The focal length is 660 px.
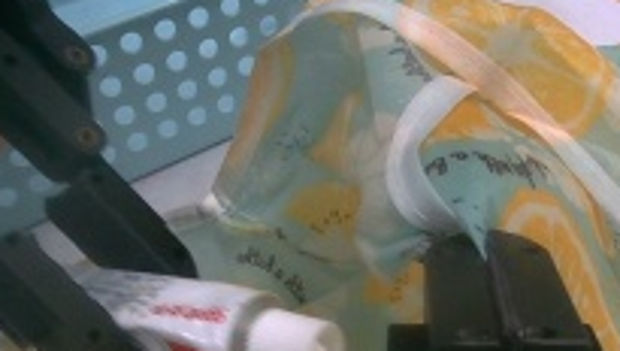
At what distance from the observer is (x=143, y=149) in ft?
1.082

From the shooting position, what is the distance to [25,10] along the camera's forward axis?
0.183m

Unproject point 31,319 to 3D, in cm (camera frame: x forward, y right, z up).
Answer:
(15.4, -6.0, -3.2)

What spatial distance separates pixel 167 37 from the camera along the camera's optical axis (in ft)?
0.988

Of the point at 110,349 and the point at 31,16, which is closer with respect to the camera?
the point at 110,349

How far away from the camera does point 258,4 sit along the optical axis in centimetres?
31.1

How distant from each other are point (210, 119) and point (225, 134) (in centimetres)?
1.3

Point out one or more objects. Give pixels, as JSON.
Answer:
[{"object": "pale handle strap", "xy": [494, 71]}]

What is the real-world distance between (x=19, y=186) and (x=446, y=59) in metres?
0.221

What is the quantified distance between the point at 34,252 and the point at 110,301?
0.020m

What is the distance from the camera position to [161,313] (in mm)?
152

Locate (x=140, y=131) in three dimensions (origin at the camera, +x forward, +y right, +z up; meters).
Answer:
(0.323, -0.076, 0.019)

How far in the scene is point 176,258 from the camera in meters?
0.177

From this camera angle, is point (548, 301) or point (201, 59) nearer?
point (548, 301)

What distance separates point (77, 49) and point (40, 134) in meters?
0.026

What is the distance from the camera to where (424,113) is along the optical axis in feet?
0.492

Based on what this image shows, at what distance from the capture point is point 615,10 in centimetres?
39.2

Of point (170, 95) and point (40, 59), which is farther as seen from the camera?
point (170, 95)
